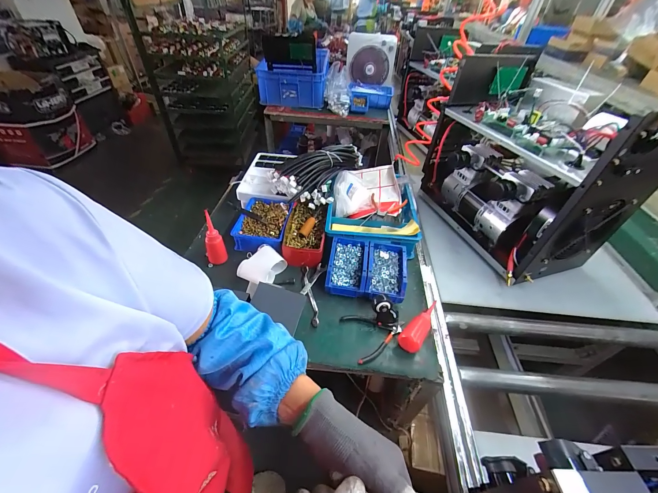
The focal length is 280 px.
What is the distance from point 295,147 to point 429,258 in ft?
6.199

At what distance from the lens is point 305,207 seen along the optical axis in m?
0.961

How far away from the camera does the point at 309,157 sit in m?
1.003

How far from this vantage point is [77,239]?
177 millimetres

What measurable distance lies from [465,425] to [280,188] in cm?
83.6

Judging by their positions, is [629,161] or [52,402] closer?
[52,402]

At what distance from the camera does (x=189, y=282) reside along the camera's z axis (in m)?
0.296

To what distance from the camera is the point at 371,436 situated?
295 millimetres

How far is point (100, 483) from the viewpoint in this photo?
0.163m

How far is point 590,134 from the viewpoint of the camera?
697 millimetres

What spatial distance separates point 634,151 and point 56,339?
886mm

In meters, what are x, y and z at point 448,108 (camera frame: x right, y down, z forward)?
(0.416, -0.482, 0.976)

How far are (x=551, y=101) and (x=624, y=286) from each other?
608 millimetres

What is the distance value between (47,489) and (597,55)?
2.043 m

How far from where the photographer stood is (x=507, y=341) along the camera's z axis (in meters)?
0.990

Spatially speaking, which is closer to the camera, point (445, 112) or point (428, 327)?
point (428, 327)

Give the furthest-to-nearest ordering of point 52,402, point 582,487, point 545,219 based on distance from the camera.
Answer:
point 545,219, point 582,487, point 52,402

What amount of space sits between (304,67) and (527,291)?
5.716 feet

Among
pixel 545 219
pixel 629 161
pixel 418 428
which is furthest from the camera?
pixel 418 428

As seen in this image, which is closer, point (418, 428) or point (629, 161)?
point (629, 161)

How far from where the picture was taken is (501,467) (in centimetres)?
39.5

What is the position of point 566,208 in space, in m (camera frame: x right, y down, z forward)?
(0.550, -0.089, 0.651)

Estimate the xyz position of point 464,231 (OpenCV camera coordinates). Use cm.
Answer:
(47.9, -5.2, 99.3)
